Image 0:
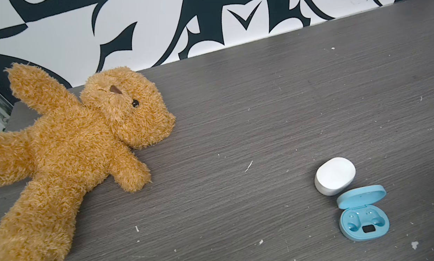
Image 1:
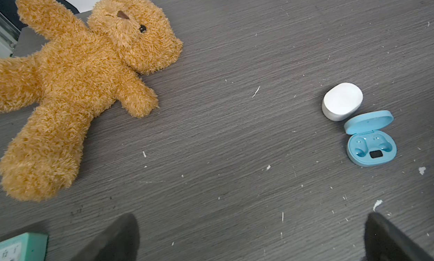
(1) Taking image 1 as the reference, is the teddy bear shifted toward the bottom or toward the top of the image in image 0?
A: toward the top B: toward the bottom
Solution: B: toward the bottom
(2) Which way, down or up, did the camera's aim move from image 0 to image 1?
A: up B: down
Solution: B: down
